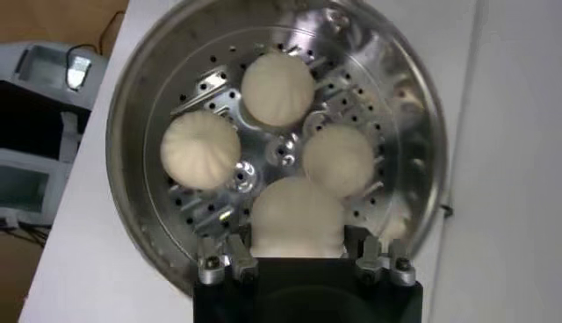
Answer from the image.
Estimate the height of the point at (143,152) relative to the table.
14.8 centimeters.
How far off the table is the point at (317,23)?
15.1 centimeters.
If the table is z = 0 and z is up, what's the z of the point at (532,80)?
0.0 centimeters.
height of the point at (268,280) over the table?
30.7 centimeters.
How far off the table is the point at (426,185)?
17.5 centimeters.
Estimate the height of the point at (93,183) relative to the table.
0.0 centimeters.
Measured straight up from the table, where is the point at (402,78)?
16.7 centimeters.
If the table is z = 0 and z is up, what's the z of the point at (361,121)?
11.9 centimeters.
